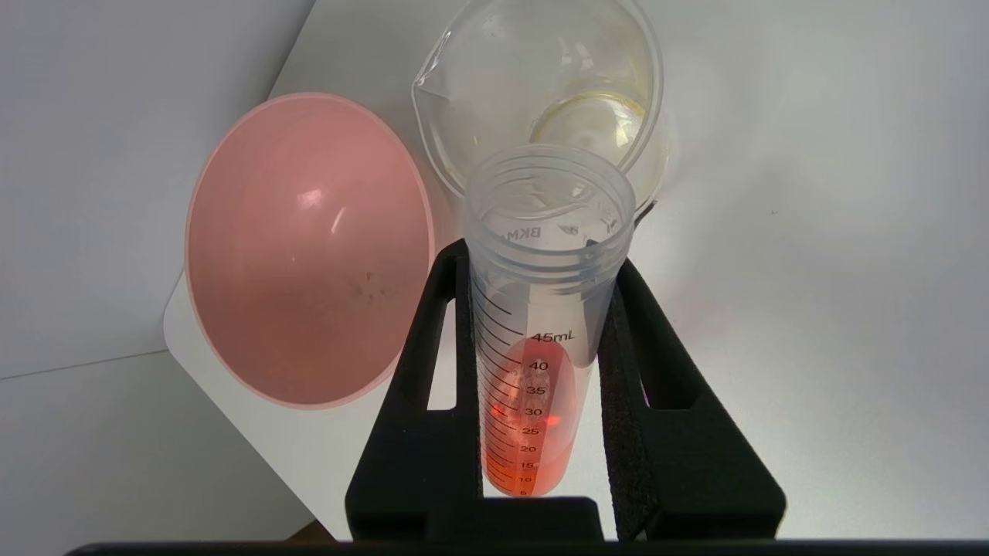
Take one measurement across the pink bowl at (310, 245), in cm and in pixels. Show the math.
Actual size ~ 14.9 cm
Opposite edges: (255, 391), (356, 103)
Apparent size = sqrt((356 - 255)**2 + (391 - 103)**2) = 305 px
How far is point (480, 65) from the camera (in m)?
0.18
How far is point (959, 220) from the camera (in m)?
0.20
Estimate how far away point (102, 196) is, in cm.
28.7
